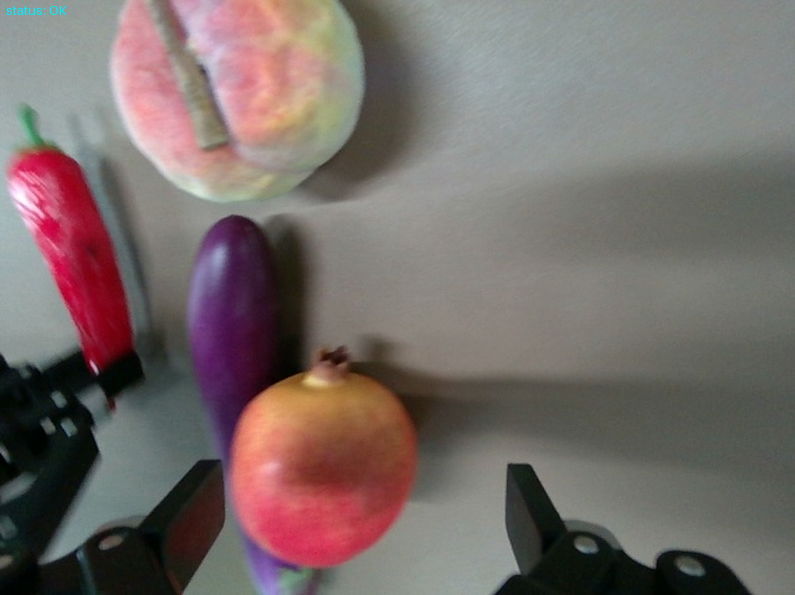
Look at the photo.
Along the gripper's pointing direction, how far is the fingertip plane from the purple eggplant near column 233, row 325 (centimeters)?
That'd be 4.0cm.
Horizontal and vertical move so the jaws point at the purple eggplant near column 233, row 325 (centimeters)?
Roughly 5.8cm to the left and 4.5cm up.
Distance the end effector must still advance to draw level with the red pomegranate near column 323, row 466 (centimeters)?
0.6cm in the pointing direction.
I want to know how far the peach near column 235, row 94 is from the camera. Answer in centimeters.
Roughly 13.3cm.
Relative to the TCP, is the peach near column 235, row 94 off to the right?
nope
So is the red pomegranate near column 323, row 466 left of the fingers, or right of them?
Looks like left.
